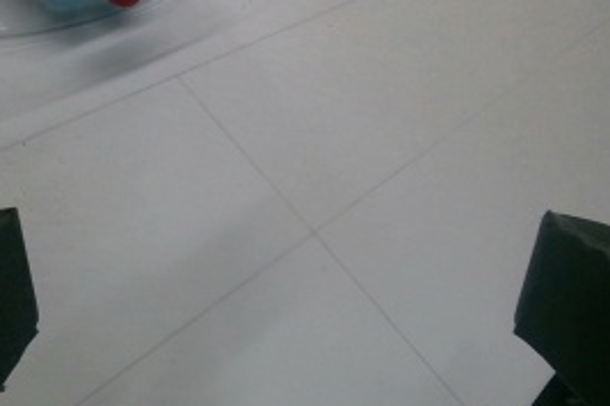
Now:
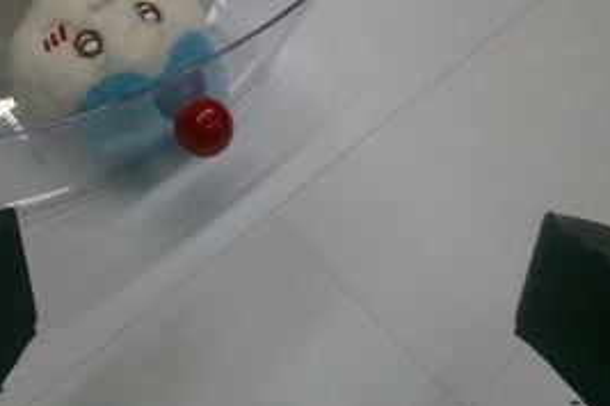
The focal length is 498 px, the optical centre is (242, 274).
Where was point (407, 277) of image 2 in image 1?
[279, 137]
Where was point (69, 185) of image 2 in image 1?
[14, 26]
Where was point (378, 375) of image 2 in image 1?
[243, 196]
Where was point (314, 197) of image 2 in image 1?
[213, 71]
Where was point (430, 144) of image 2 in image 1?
[315, 52]
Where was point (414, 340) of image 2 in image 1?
[277, 179]
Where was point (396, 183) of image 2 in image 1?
[282, 73]
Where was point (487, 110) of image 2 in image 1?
[366, 38]
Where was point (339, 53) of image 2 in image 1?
out of view
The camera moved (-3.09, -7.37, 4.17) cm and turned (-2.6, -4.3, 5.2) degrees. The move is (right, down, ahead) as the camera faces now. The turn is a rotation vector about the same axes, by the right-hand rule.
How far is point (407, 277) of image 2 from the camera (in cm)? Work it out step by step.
Match in image 1: (279, 137)
Lens distortion: small
With the camera's turn undone = (279, 137) rotated by (2.6, 4.3, -5.2) degrees = (304, 107)
Parallax in y = 107 - 277 = -170 px
Pixels from centre = 107 - 274 = -167 px
Depth = (focal length * move down - pixels from centre * move ahead) / parallax = (498 * (-7.37) - (-167) * 4.17) / (-170) = (-3670.26 - (-696.39)) / (-170) = -2973.87 / (-170) = 17.5 cm
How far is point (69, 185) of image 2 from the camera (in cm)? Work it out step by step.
Match in image 1: (14, 26)
Lens distortion: small
With the camera's turn undone = (14, 26) rotated by (2.6, 4.3, -5.2) degrees = (31, 26)
Parallax in y = 26 - 185 = -159 px
Pixels from centre = 26 - 274 = -248 px
Depth = (focal length * move down - pixels from centre * move ahead) / parallax = (498 * (-7.37) - (-248) * 4.17) / (-159) = (-3670.26 - (-1034.16)) / (-159) = -2636.1 / (-159) = 16.6 cm
